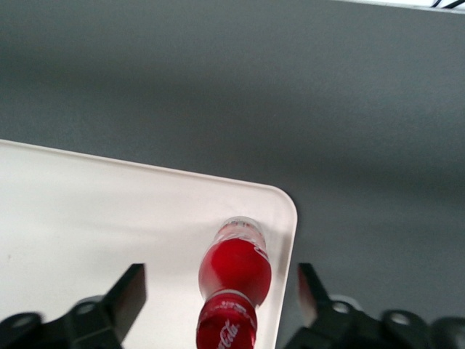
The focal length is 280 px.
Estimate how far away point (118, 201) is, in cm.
30.7
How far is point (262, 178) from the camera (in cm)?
30.4
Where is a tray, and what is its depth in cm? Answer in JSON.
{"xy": [83, 216], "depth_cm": 30.8}
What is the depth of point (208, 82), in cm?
30.3
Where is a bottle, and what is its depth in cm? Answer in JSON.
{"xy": [235, 273], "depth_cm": 17.2}
